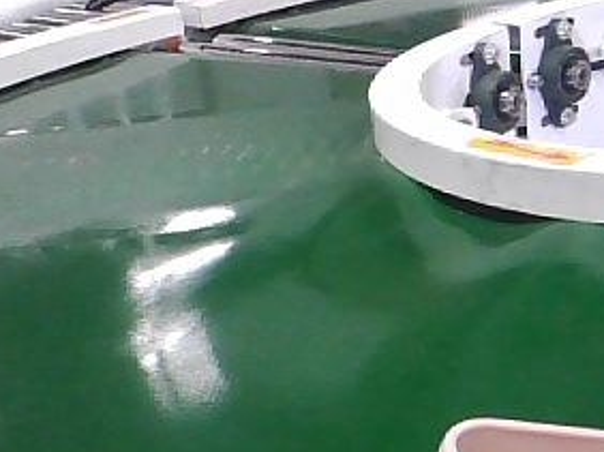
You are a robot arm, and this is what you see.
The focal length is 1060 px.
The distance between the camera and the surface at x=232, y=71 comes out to 115 centimeters.
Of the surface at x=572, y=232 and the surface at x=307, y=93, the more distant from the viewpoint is the surface at x=307, y=93.
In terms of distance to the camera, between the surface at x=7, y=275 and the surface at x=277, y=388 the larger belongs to the surface at x=7, y=275.
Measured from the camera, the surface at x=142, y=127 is 97 centimeters away.
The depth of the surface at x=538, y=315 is 51 centimeters.
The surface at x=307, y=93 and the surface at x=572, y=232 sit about 46 centimeters from each other.
